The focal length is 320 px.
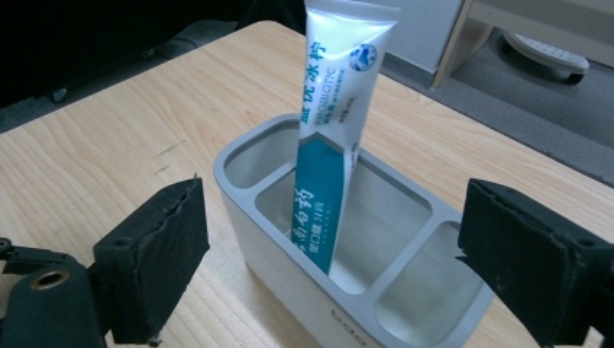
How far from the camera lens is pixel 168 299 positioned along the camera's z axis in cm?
7.2

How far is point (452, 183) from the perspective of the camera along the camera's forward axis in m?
0.317

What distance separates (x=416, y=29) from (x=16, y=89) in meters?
1.530

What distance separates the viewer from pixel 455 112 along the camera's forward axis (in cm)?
38.6

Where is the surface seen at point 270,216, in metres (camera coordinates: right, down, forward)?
(-0.022, 0.026, 0.189)

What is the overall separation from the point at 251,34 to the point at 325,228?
1.319ft

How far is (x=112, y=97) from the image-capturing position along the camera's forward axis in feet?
1.259

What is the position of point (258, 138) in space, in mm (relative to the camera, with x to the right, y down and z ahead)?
(-30, -22, 196)

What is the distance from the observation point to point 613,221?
0.962ft

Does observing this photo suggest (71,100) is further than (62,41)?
Yes

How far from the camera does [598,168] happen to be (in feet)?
3.647

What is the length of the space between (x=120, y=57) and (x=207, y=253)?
1387 mm

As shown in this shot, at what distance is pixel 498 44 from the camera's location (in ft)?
5.339

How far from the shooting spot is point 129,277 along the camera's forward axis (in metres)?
0.059

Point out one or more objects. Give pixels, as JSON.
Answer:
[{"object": "grey holder", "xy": [290, 289]}]

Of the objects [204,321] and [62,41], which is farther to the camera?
[62,41]

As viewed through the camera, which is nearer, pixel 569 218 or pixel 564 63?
pixel 569 218

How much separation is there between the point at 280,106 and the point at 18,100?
1349 mm
